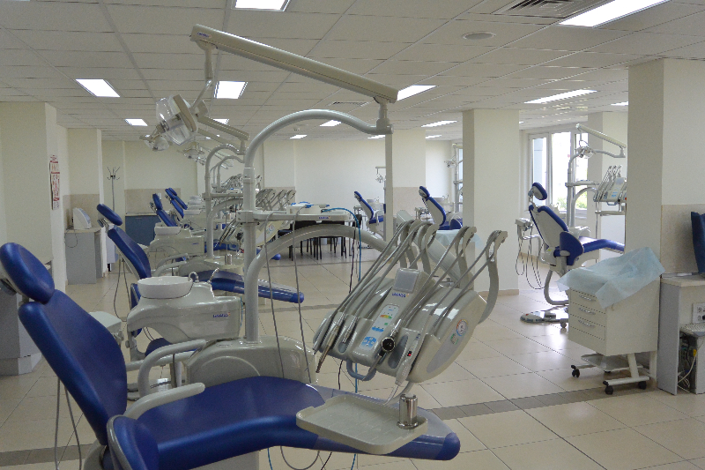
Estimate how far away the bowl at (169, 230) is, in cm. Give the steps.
Endpoints: (154, 230), (180, 230)
Physical span ~ 24.3 cm
Apparent span = 180 - 154 = 26 px
Focal length ~ 610 px
Distance = focal length * physical span / apparent span = 610 * 24.3 / 26 = 570.1 cm
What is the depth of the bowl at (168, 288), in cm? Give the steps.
Endpoints: (137, 283), (193, 283)
Physical span ~ 25.3 cm
Apparent span = 193 - 137 = 56 px
Distance = focal length * physical span / apparent span = 610 * 25.3 / 56 = 275.6 cm
